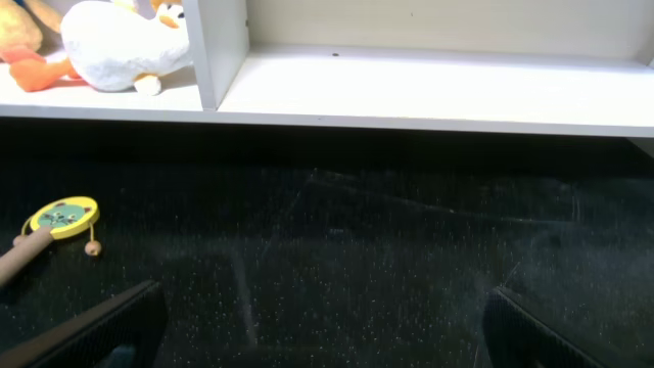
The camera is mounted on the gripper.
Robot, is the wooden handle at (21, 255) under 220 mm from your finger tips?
no
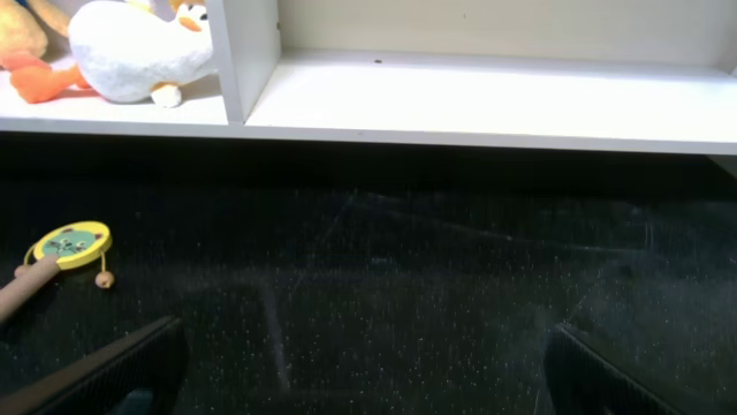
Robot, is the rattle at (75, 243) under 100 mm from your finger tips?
no
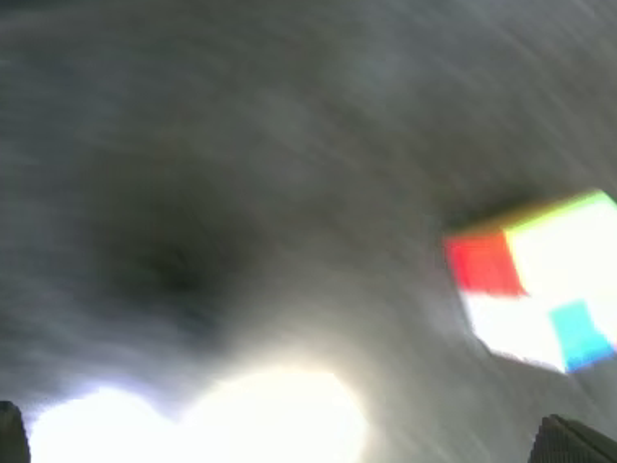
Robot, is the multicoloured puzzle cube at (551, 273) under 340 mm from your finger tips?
yes
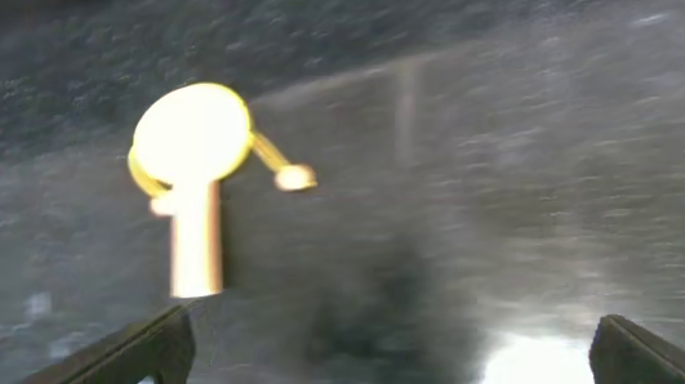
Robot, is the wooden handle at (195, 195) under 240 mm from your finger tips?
yes
